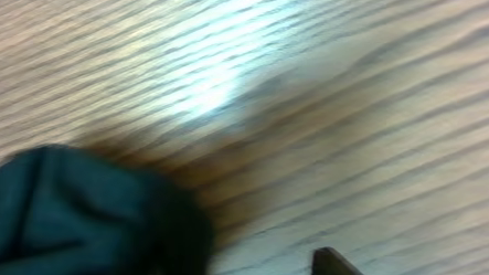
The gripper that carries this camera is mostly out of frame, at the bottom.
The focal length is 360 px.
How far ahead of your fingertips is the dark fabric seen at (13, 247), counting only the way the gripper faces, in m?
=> around 0.037 meters
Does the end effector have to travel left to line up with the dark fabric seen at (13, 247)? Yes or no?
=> yes
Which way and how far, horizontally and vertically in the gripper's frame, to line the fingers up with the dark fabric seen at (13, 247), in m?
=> left by 0.090 meters, down by 0.028 meters
